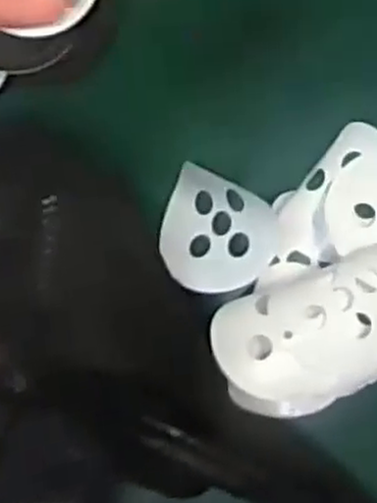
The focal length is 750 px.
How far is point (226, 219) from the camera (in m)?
0.314
